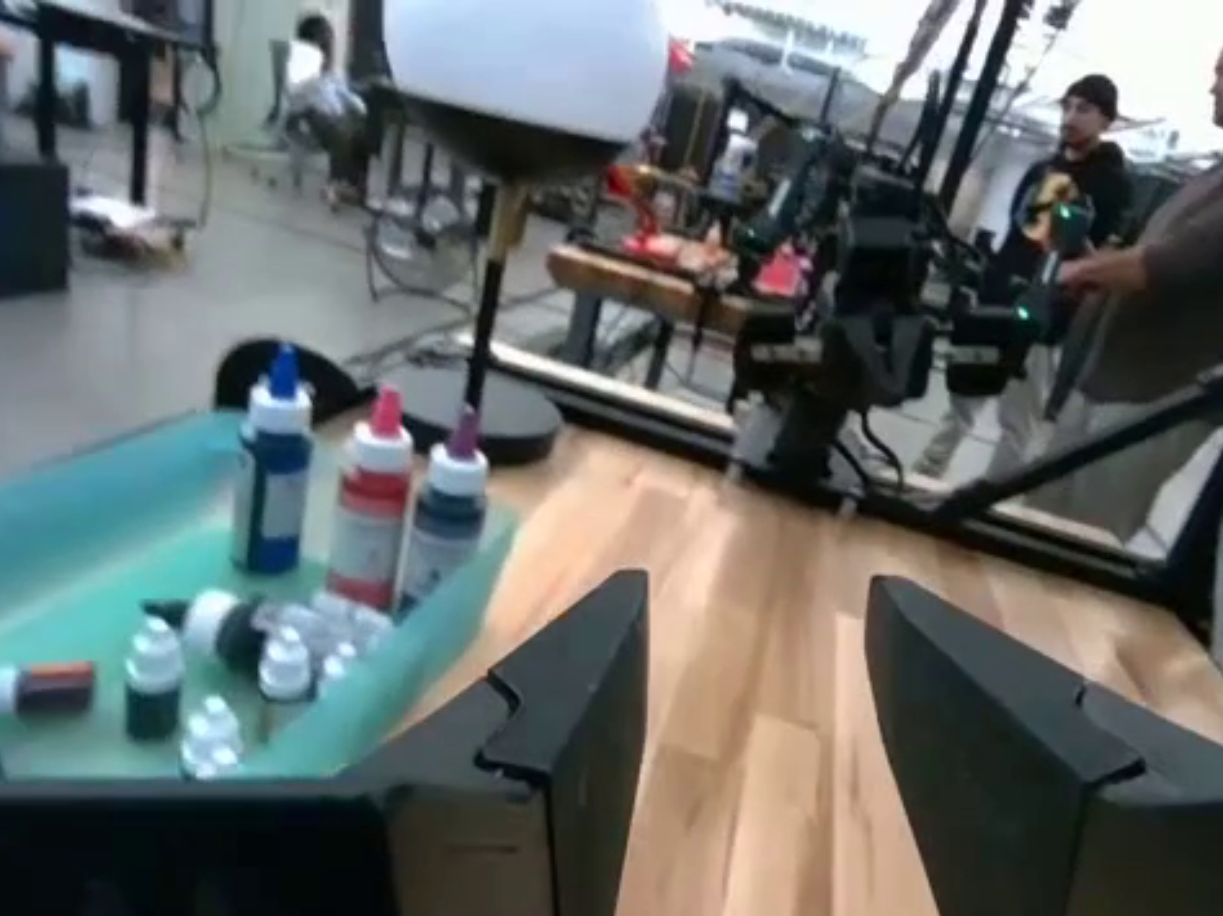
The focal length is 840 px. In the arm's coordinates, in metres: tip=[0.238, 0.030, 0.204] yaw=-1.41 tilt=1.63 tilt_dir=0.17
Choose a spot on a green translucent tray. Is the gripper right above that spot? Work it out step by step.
Green translucent tray: at (11, 571)
Going straight down, the gripper lands: below the picture
Error right in the picture ≈ -0.282 m
Error up in the picture ≈ 0.242 m
Picture right, in the arm's axes = (cos(yaw), sin(yaw)) = (cos(-1.41), sin(-1.41)) = (0.160, -0.987)
Picture up, in the arm's axes = (-sin(yaw), cos(yaw)) = (0.987, 0.160)
Move = error right × picture right + error up × picture up = -0.282 × (0.160, -0.987) + 0.242 × (0.987, 0.160) = (0.194, 0.317) m
Target = tip + move = (0.238, 0.030) + (0.194, 0.317) = (0.432, 0.347) m
Distance to move = √(0.194² + 0.317²) = 0.372 m
Lined up (within 0.02 m)? 0.372 ≥ 0.02, so no
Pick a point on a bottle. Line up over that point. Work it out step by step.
Bottle: at (274, 437)
Going straight down, the gripper lands: below the picture
Error right in the picture ≈ -0.204 m
Error up in the picture ≈ 0.309 m
Picture right, in the arm's axes = (cos(yaw), sin(yaw)) = (cos(-1.41), sin(-1.41)) = (0.160, -0.987)
Picture up, in the arm's axes = (-sin(yaw), cos(yaw)) = (0.987, 0.160)
Move = error right × picture right + error up × picture up = -0.204 × (0.160, -0.987) + 0.309 × (0.987, 0.160) = (0.272, 0.251) m
Target = tip + move = (0.238, 0.030) + (0.272, 0.251) = (0.510, 0.281) m
Distance to move = √(0.272² + 0.251²) = 0.370 m
Lined up before the move (within 0.02 m)? 0.370 ≥ 0.02, so no
